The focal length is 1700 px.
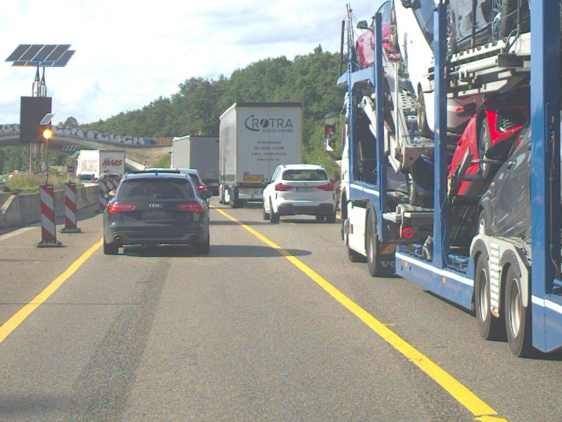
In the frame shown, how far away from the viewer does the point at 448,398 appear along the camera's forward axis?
1119cm

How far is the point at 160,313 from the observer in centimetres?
1780

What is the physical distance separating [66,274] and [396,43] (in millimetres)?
5819

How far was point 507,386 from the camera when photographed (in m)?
11.9

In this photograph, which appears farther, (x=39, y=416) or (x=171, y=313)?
(x=171, y=313)

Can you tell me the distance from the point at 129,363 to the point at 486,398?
310 centimetres

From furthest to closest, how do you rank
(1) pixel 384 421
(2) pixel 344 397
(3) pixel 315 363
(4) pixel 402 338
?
(4) pixel 402 338 → (3) pixel 315 363 → (2) pixel 344 397 → (1) pixel 384 421

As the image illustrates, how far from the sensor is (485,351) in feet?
46.5

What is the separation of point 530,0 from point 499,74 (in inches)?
33.5

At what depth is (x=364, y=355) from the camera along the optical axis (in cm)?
1367

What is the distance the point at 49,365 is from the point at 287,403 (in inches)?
113

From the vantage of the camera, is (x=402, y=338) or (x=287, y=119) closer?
(x=402, y=338)

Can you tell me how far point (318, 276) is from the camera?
23.5m

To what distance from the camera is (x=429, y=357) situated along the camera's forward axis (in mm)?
13706

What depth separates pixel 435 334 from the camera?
610 inches

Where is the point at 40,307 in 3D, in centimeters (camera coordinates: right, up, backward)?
(-260, -103, -1836)

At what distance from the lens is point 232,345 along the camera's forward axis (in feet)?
47.7

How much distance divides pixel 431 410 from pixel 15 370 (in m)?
3.59

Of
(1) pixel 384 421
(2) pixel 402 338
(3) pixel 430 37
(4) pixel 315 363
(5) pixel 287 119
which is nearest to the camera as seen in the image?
(1) pixel 384 421

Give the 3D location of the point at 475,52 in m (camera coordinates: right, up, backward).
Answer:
(2.06, 1.67, -18.05)

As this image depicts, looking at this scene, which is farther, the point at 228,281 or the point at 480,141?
the point at 228,281

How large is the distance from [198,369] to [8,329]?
3625 mm

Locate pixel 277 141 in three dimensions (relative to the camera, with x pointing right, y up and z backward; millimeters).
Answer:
(-137, 2646, -64887)
